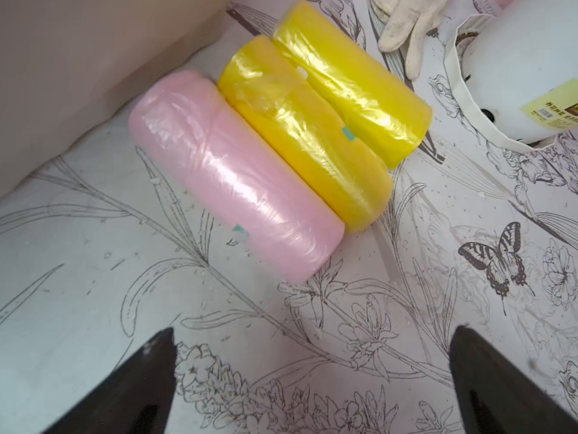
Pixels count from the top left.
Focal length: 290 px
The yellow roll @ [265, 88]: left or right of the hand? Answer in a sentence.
Aligning the TCP with the yellow roll @ [265, 88] requires a shift to the left.
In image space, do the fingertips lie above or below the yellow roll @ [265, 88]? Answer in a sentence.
The fingertips appear below the yellow roll @ [265, 88] in the 2D image.
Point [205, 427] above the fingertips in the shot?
No.
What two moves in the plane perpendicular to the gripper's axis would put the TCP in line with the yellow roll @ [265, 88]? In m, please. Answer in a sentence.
In the end effector's frame, pointing the fingers straight at the yellow roll @ [265, 88] calls for a shift of 0.032 m to the left and 0.055 m up.
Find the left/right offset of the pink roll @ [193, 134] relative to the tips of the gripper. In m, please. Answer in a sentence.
The lateral move that lines the hand up with the pink roll @ [193, 134] is 0.067 m to the left.
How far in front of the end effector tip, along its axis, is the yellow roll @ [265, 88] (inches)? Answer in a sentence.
For the fingertips to be even with the yellow roll @ [265, 88], the arm must advance 4.8 in.
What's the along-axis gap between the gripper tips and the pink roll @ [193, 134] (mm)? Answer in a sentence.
The remaining forward travel before the fingers are even with the pink roll @ [193, 134] is 89 mm.
